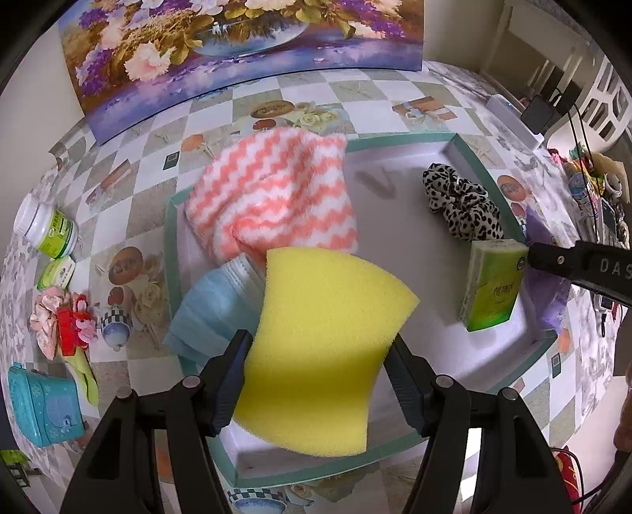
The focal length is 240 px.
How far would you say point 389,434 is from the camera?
141mm

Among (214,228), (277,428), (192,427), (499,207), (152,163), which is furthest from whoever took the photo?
(152,163)

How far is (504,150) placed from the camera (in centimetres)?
23.1

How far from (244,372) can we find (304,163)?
0.140 meters

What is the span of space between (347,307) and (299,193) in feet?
0.320

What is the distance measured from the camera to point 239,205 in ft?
0.495

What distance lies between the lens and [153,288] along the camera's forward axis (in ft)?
0.594

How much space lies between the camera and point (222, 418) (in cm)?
6.8

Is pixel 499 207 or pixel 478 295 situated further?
pixel 499 207

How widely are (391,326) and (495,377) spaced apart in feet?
0.466

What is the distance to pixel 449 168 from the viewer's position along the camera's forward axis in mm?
182

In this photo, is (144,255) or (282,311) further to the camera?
(144,255)

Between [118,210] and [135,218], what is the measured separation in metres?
0.041

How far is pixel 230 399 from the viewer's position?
78mm

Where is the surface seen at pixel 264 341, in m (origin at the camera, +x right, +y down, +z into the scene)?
(-0.022, 0.030, 0.099)

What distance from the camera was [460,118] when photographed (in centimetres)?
24.5

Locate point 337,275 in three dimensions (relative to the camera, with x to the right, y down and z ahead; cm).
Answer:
(1.0, 0.2, 10.6)
